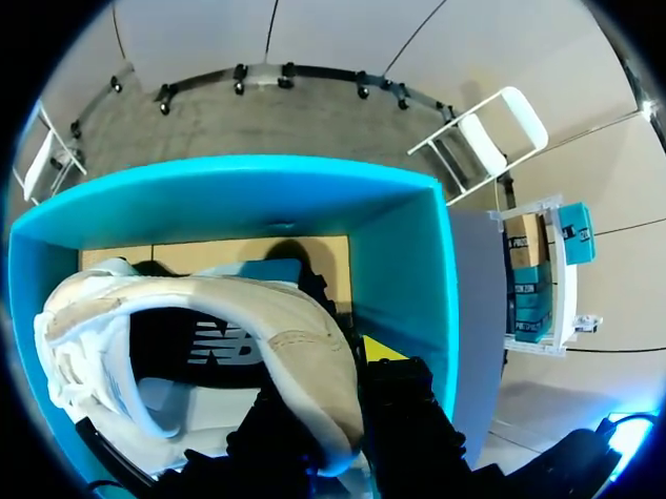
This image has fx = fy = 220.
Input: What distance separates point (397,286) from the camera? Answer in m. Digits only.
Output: 0.145
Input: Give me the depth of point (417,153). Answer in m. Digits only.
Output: 1.310
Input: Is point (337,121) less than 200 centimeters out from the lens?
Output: yes
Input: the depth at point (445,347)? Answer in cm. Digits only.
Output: 9.9
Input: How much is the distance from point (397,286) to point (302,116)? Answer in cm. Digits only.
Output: 126.9
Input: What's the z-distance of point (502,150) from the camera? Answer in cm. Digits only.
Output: 161.8
